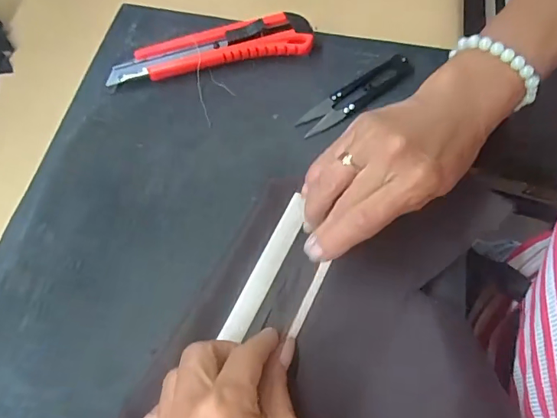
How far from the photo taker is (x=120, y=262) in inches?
11.13

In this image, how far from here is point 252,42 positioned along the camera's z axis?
33.4 cm

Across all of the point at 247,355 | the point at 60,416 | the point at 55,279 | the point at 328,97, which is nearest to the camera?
the point at 247,355

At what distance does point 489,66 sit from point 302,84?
13.2 cm

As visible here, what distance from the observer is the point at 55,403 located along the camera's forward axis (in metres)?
0.248

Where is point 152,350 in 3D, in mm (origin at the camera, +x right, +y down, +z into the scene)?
(-74, 83, 261)

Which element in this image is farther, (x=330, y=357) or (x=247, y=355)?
(x=330, y=357)

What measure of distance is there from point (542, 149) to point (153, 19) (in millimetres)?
446

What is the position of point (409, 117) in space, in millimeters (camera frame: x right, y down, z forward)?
(78, -54, 259)

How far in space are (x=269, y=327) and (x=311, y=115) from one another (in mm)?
157

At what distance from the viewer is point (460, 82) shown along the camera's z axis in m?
0.271

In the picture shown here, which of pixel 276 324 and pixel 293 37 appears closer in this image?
pixel 276 324

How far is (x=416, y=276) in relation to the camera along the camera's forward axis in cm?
26.7

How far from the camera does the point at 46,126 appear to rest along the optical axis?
1.282ft

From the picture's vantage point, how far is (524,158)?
0.520 m

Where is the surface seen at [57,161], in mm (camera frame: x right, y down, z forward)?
(-154, -33, 312)

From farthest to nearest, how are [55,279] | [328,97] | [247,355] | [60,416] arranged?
[328,97] → [55,279] → [60,416] → [247,355]

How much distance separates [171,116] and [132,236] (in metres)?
0.097

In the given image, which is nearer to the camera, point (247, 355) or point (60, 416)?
point (247, 355)

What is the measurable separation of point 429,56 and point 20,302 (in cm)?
34.2

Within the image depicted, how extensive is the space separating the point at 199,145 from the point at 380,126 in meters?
0.135

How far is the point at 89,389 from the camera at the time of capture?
0.251 m

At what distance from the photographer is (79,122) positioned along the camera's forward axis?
326 millimetres
